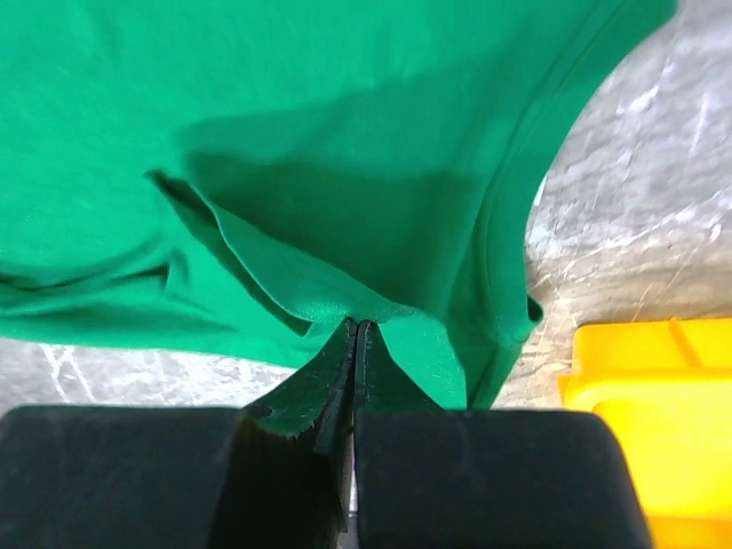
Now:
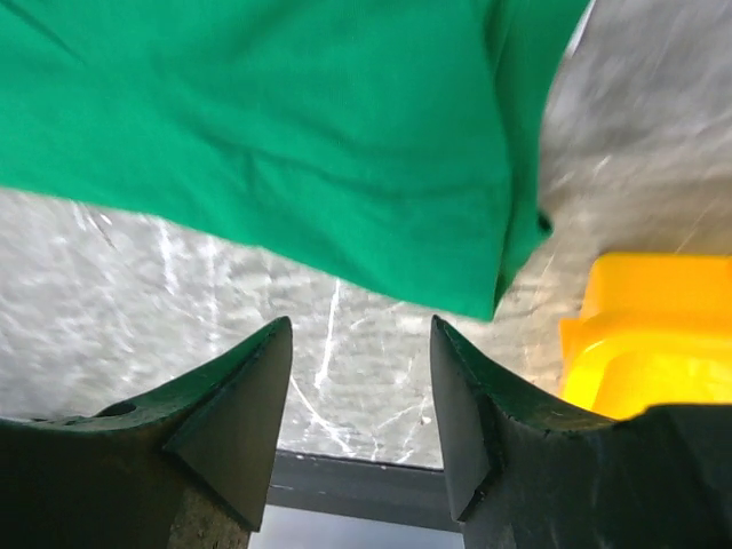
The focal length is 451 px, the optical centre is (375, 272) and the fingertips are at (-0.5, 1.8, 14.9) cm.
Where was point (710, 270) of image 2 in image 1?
[658, 331]
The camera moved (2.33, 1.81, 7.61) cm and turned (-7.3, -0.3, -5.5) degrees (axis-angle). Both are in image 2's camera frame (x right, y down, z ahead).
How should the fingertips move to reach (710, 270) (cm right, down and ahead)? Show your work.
Same point in image 1: (658, 331)
Lens distortion: small
Without the rotation = (658, 331) rotated by (7.3, 0.3, 5.5) degrees = (654, 300)
Parallax in x = 654 - 710 = -56 px
Pixels from centre = 654 - 375 = 279 px
Depth = (focal length * move right - pixels from centre * move ahead) / parallax = (451 * 2.33 - 279 * 7.61) / (-56) = (1050.83 - 2123.19) / (-56) = -1072.36 / (-56) = 19.1 cm
Right of the camera: about 14.4 cm
Down from the camera: about -0.1 cm
From the fingertips = (right, down, depth) - fingertips = (14.4, -0.1, 19.1) - (-0.5, 1.8, 14.9) = (14.9, -1.9, 4.2) cm
If I closed now, would that point be between the fingertips? no
